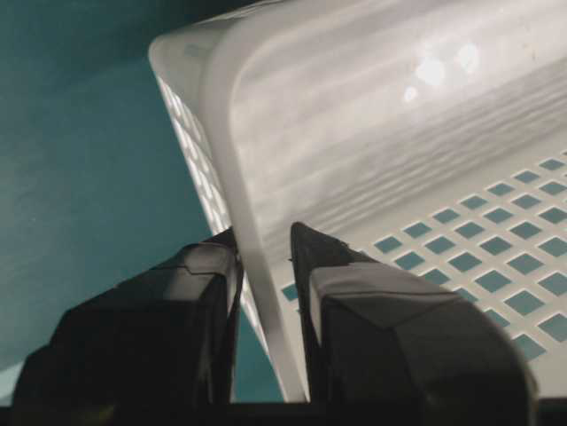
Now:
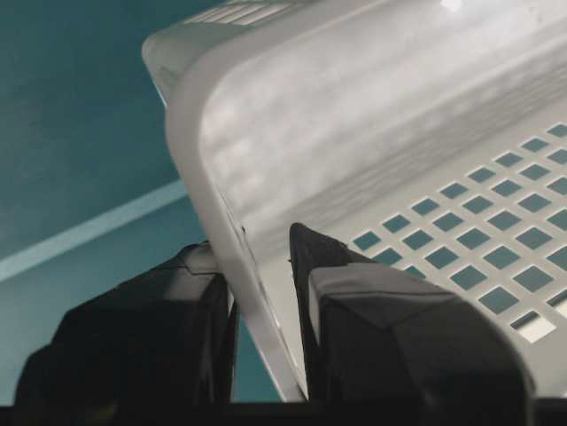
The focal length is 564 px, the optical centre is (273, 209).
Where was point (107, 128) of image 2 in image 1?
[127, 184]
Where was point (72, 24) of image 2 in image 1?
[79, 33]
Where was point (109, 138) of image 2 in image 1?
[129, 198]
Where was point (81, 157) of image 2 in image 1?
[88, 227]
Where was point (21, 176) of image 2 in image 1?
out of view
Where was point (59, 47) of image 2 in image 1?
[59, 68]
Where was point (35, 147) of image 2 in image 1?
[21, 215]
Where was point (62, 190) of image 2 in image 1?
[59, 273]
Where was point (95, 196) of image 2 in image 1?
[106, 280]
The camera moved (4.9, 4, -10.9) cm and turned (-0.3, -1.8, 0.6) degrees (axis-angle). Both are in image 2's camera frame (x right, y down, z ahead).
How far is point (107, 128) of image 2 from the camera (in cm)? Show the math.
Match in image 1: (127, 184)
Lens distortion: small
Without the rotation = (127, 184) rotated by (0.3, 1.8, -0.6) degrees = (145, 183)
Disparity in y = 183 - 128 = 55 px
Pixels from centre = 183 - 209 = -26 px
Depth = (focal length * move down - pixels from centre * move ahead) / disparity = (564 * 4 - (-26) * (-10.9)) / 55 = (2256 - 283.4) / 55 = 1972.6 / 55 = 35.9 cm
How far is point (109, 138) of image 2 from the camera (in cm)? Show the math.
Match in image 1: (129, 198)
Lens distortion: small
Without the rotation = (129, 198) rotated by (0.3, 1.8, -0.6) degrees = (148, 197)
Disparity in y = 197 - 138 = 59 px
Pixels from centre = 197 - 209 = -12 px
Depth = (focal length * move down - pixels from centre * move ahead) / disparity = (564 * 4 - (-12) * (-10.9)) / 59 = (2256 - 130.8) / 59 = 2125.2 / 59 = 36.0 cm
